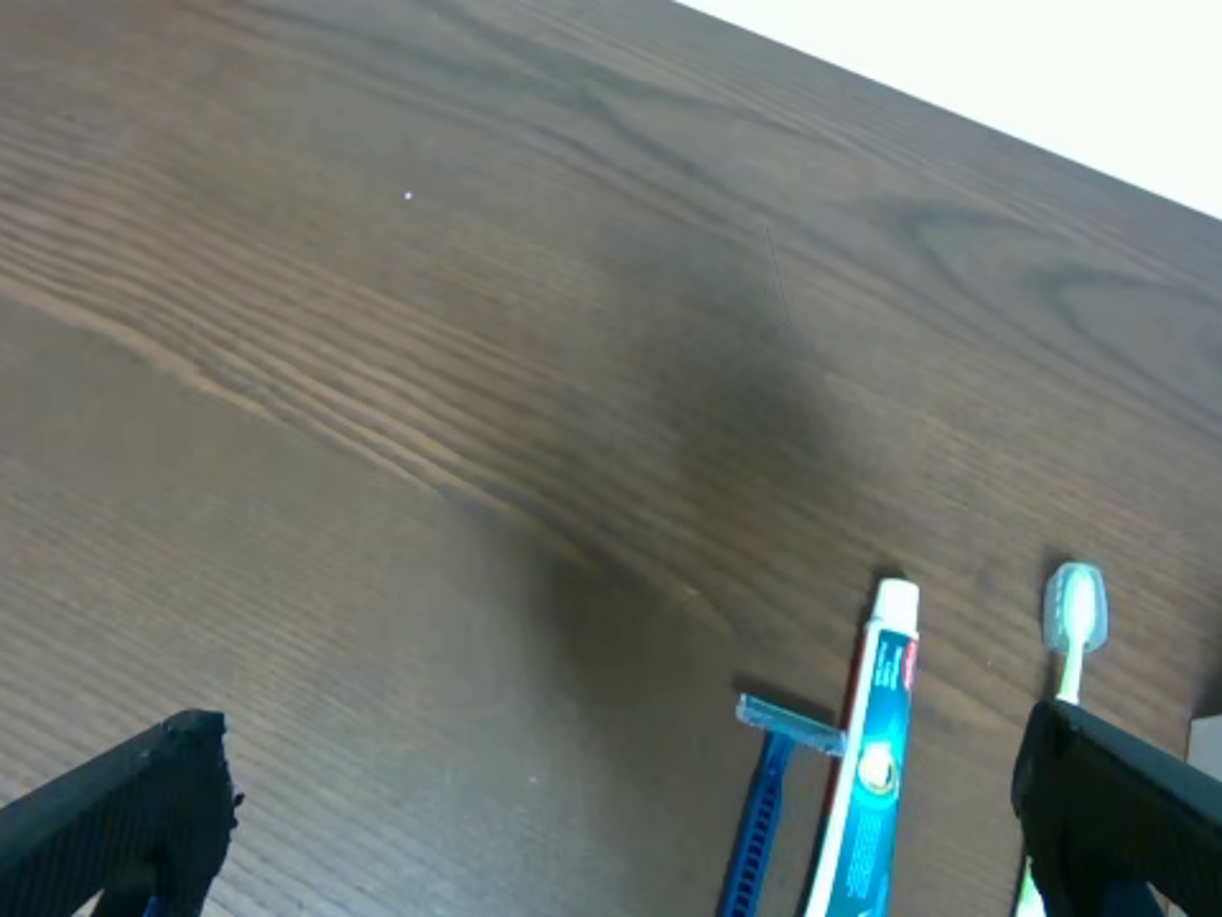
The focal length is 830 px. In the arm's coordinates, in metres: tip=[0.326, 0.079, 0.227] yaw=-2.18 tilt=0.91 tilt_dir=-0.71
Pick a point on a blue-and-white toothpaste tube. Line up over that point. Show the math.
Blue-and-white toothpaste tube: pixel (846, 844)
Going straight down, the gripper lands at: (521, 823)
Error right in the image ~ 0.120 m
Error up in the image ~ -0.006 m
Image right, in the arm's axes = (cos(yaw), sin(yaw)) = (cos(-2.18), sin(-2.18)) = (-0.572, -0.820)
Image up, in the arm's axes = (-sin(yaw), cos(yaw)) = (0.820, -0.572)
Move = error right * image right + error up * image up = 0.120 * (-0.572, -0.820) + (-0.006) * (0.820, -0.572) = (-0.074, -0.095) m
Goal = tip + move = (0.326, 0.079) + (-0.074, -0.095) = (0.252, -0.016) m
Length of the move = sqrt((-0.074)**2 + (-0.095)**2) = 0.120 m
Lined up already (within 0.02 m)? 0.120 >= 0.02, so no
